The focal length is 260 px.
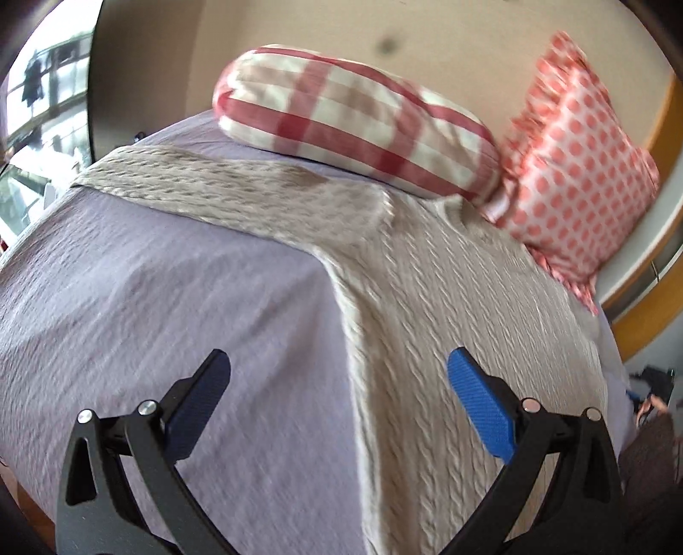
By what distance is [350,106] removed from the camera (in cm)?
26.6

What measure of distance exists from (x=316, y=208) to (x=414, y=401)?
0.190m

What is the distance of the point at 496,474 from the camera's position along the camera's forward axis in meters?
0.128

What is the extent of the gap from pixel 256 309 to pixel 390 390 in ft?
0.326

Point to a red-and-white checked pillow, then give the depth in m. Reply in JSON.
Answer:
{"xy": [354, 115], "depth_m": 0.271}

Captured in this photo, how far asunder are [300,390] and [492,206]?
39.4cm

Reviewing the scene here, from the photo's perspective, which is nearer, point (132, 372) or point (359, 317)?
point (132, 372)

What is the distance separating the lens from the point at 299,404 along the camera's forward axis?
0.135m

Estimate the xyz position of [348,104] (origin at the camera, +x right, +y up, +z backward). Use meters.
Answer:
(0.011, 0.208, -0.265)

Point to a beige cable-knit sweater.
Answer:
[427, 308]

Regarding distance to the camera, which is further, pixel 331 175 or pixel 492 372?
pixel 331 175

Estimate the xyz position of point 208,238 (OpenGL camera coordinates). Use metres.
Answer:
(-0.101, 0.031, -0.186)

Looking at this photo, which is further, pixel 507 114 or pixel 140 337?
pixel 507 114

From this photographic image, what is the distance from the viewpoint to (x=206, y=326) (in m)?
0.143

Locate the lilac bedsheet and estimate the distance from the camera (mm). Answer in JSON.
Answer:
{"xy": [150, 299], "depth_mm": 137}

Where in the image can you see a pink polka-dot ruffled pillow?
(576, 171)

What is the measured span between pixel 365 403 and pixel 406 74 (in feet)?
1.571

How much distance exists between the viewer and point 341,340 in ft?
0.565

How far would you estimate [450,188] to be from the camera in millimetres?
333

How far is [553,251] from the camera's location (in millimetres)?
390

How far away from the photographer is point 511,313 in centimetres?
25.9
